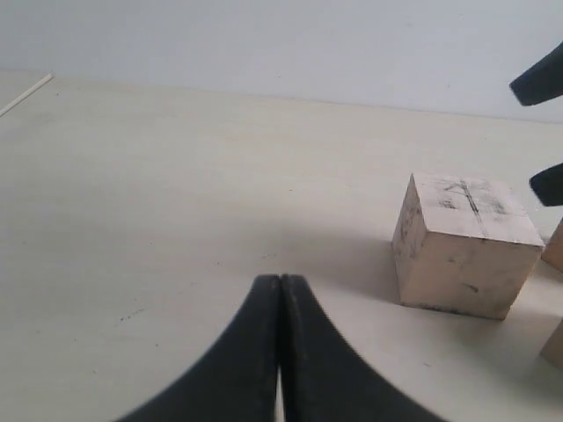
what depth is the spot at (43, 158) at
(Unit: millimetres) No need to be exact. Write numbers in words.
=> four hundred eighty-five millimetres
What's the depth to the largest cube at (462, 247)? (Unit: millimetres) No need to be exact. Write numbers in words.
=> two hundred ninety-nine millimetres
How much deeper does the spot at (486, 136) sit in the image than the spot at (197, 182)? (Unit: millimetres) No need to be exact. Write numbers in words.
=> one hundred thirty-seven millimetres
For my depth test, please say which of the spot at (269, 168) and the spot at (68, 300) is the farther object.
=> the spot at (269, 168)
